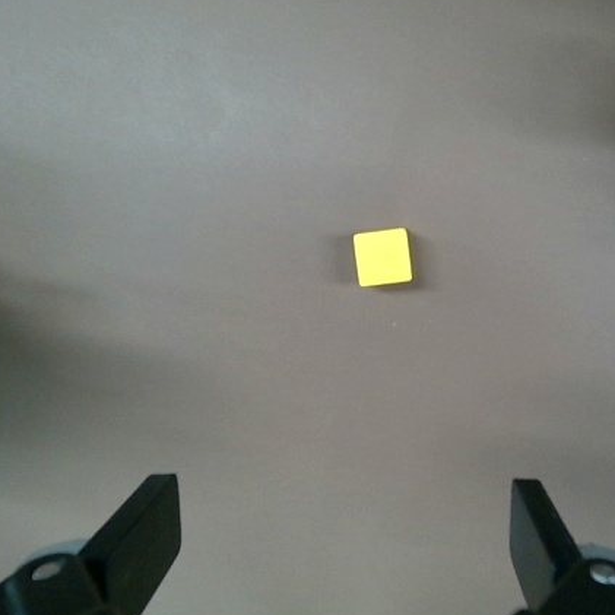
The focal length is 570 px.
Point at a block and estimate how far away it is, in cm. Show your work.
Position in the image: (384, 257)
Endpoints: (379, 229), (386, 284)
Size in pixels = √((386 - 379)² + (284 - 229)²) = 55 px
Real size ≈ 5.2 cm
Depth = focal length × real size / size in pixels = 570 × 5.2 / 55 = 53.9 cm
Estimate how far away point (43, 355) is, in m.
0.609
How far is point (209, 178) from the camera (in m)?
0.576
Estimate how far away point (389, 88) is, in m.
0.554
